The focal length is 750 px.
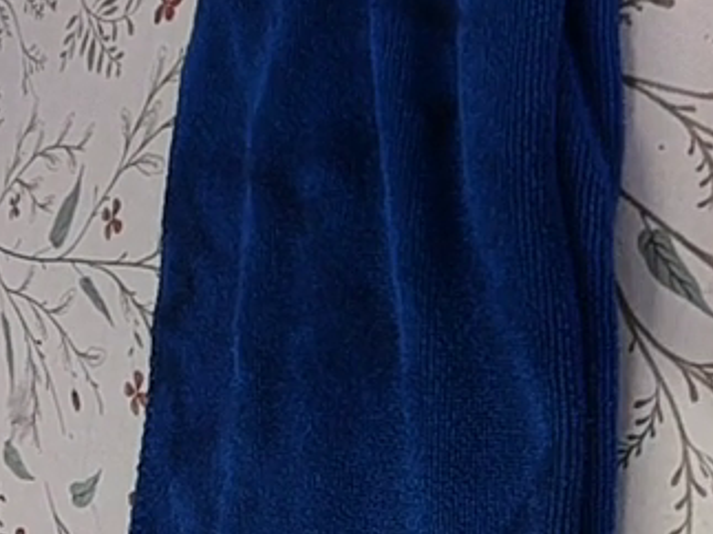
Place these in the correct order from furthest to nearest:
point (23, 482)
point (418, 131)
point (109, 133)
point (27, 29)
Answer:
point (27, 29) > point (23, 482) > point (109, 133) > point (418, 131)

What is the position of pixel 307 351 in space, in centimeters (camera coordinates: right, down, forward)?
(-1.2, 2.0, 18.1)

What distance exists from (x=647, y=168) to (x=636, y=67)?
0.022 metres

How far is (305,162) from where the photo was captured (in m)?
0.185

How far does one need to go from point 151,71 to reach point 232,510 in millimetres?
152

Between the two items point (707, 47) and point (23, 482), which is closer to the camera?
point (707, 47)

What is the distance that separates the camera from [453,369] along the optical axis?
0.503 ft

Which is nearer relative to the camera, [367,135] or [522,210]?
[522,210]

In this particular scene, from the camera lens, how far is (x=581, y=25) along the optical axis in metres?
0.146

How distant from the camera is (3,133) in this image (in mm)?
334

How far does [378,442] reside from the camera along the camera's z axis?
166 mm

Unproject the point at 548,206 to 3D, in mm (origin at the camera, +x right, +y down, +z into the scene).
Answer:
(36, -12, 140)

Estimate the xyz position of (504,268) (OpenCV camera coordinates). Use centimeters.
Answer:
(2.9, 0.0, 14.4)

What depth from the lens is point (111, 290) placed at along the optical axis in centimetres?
25.7

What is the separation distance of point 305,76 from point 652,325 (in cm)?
10.4

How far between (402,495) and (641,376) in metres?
0.058

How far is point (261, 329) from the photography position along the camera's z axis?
0.190 m

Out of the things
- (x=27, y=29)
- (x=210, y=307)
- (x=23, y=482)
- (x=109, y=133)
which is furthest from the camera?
(x=27, y=29)

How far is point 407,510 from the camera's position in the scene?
158mm

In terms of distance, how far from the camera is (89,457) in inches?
10.27

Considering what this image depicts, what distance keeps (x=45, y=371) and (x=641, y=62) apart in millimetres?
247

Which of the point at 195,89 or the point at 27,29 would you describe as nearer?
the point at 195,89

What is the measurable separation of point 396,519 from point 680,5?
127 mm
